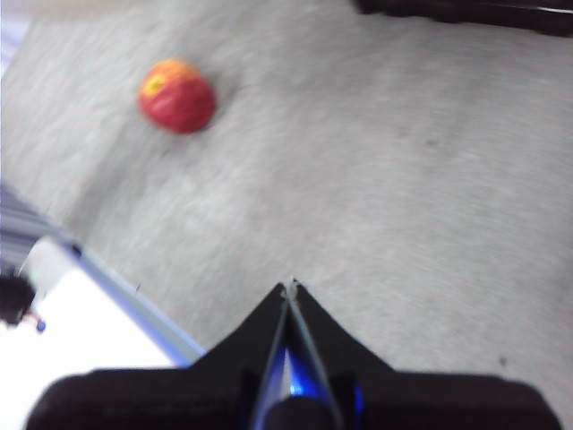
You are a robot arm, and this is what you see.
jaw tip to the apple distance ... 32.6 cm
